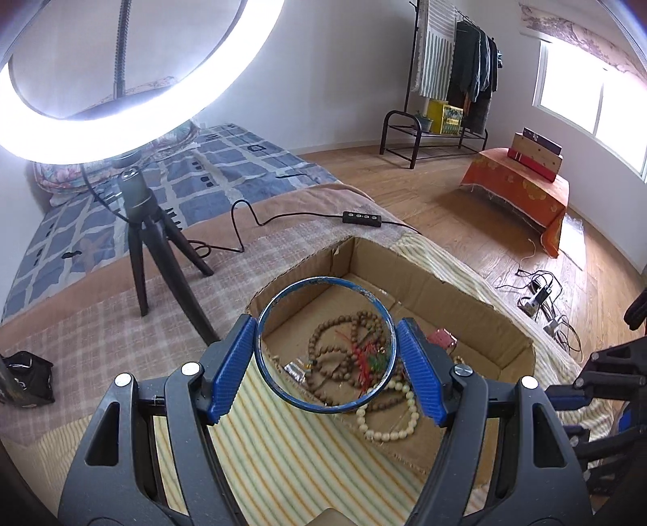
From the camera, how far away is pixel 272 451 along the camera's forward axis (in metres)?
0.164

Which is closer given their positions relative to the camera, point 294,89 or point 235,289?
point 235,289

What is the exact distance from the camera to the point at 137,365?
0.668 feet

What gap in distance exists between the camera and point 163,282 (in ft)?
0.995

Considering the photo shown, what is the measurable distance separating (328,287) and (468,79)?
7.048 ft

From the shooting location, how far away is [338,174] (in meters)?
1.435

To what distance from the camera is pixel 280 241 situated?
0.382 m

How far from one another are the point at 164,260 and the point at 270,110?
59.10 inches

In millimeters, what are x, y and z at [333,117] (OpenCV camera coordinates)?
(66, -1014, 1640)

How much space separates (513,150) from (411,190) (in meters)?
0.891

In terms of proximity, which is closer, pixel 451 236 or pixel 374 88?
pixel 451 236

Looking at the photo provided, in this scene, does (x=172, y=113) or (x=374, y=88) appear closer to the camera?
(x=172, y=113)

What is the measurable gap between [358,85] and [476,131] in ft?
4.095

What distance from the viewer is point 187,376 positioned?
6.7 centimetres

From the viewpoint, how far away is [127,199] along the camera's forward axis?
0.510ft

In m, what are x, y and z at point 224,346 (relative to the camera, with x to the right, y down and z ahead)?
(-0.039, 0.036, 0.087)

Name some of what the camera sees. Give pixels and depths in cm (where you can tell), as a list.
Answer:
- black tripod (150, 243): 18.1 cm
- thin blue bangle (283, 401)
- cardboard box (425, 287): 26.4 cm

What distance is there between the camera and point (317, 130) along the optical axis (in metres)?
1.639
